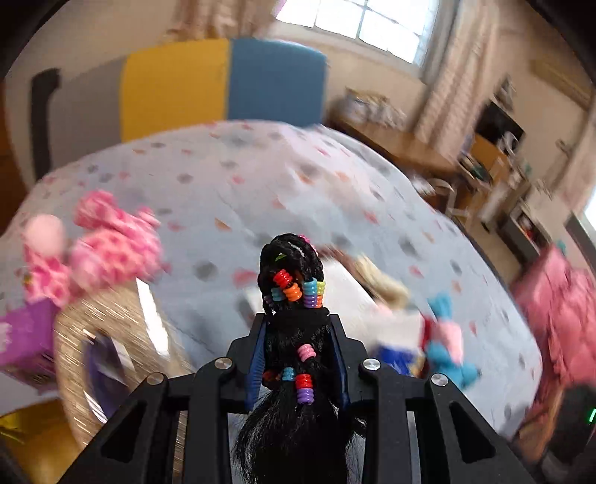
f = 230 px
<question>Distance of the spot at (131, 206) from camera < 7.4 inches?
(A) Yes
(B) No</question>
<answer>B</answer>
<question>3 inches — is the black beaded hairpiece near (294, 282) closer than that to the camera?
(A) Yes
(B) No</question>
<answer>B</answer>
<question>Camera distance of the spot at (128, 268)?
(A) 4.2 inches
(B) 15.3 inches
(C) 8.1 inches
(D) 29.0 inches</question>
<answer>C</answer>
<question>Which of the spot at (232, 236) and the spot at (286, 456) is at the front, depth-wise?
(A) the spot at (232, 236)
(B) the spot at (286, 456)</question>
<answer>B</answer>
